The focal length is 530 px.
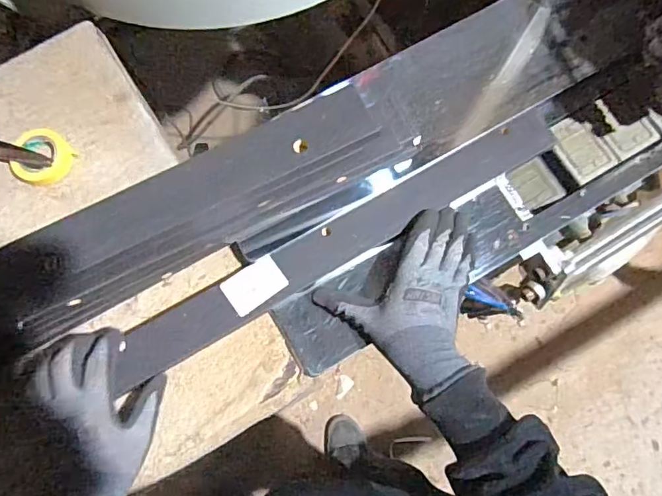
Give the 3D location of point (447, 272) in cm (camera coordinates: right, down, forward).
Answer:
(11.9, 2.5, 54.0)

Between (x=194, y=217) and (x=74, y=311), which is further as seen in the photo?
(x=74, y=311)

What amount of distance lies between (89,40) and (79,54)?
2.1cm

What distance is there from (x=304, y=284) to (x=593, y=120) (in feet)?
1.291

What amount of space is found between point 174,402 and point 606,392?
1.392m

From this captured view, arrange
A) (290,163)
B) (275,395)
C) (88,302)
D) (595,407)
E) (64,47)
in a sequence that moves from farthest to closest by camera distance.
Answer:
(595,407) > (64,47) > (275,395) > (88,302) > (290,163)

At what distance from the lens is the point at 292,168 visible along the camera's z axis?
1.425ft

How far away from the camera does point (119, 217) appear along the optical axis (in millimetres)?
435

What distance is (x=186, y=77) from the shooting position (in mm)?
1585

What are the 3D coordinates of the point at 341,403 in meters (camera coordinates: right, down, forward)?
(0.028, 0.431, 1.465)

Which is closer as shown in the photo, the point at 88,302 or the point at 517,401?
the point at 88,302

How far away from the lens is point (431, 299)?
1.686 feet

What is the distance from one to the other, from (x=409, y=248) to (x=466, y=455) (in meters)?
0.197

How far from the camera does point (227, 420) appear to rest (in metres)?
0.538

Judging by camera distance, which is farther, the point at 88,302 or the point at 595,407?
the point at 595,407

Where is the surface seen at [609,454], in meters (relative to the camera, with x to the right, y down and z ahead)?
(0.780, 0.580, 1.480)

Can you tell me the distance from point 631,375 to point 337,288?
53.35 inches

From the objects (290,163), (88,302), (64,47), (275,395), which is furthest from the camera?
(64,47)

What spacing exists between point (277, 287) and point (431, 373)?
0.178m

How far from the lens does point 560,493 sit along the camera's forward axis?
1.408 ft

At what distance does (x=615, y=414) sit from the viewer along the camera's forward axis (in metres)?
1.509

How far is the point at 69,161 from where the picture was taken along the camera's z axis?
59.4 centimetres

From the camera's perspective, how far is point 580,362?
4.998 ft
